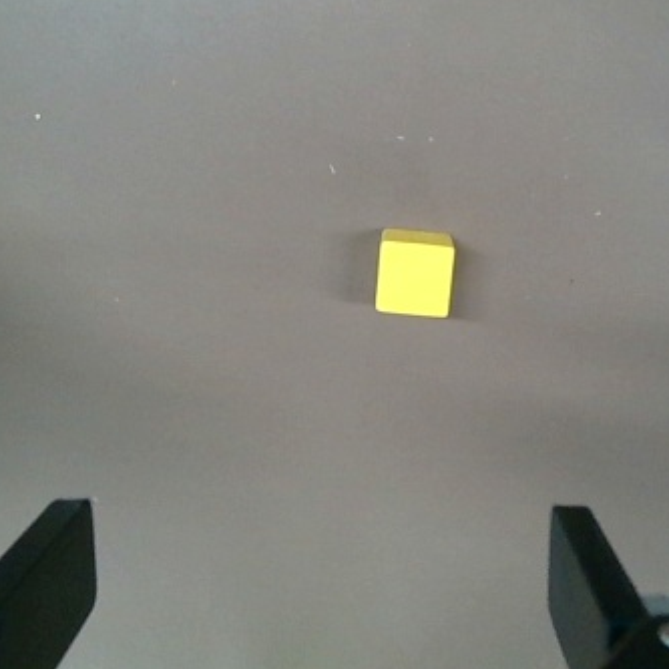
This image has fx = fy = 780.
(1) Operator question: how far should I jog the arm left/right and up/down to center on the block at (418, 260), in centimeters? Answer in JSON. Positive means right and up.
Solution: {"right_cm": 4.0, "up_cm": 0.5}
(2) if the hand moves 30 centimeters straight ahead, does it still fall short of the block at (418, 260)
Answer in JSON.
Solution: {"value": true}
